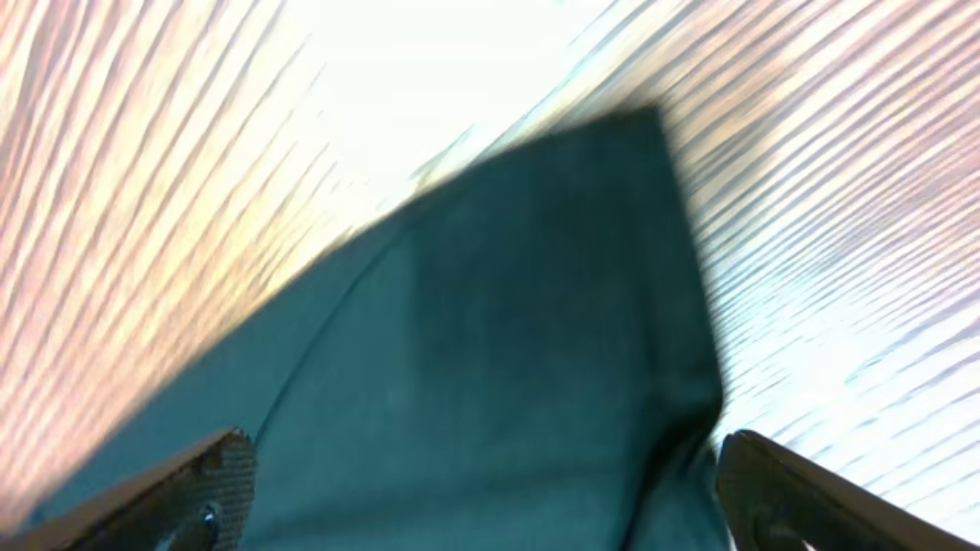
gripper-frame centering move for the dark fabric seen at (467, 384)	8 millimeters to the left / 53 millimeters down
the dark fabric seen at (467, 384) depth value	200 millimeters
